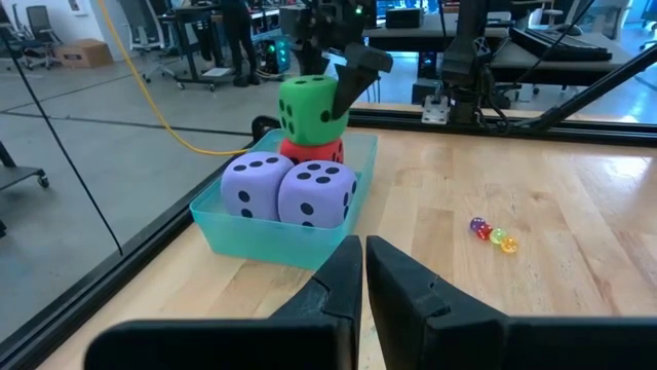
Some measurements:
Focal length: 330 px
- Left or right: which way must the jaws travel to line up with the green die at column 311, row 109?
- Left
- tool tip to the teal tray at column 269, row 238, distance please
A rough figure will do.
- 26 cm
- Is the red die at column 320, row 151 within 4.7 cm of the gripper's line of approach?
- No
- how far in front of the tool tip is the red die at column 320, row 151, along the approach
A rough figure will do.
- 36 cm
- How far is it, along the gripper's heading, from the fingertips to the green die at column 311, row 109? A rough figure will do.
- 35 cm
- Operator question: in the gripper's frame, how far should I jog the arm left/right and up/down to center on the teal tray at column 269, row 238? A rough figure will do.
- 8 cm left / 12 cm down
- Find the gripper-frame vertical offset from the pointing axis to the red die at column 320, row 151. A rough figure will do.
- 6 cm down
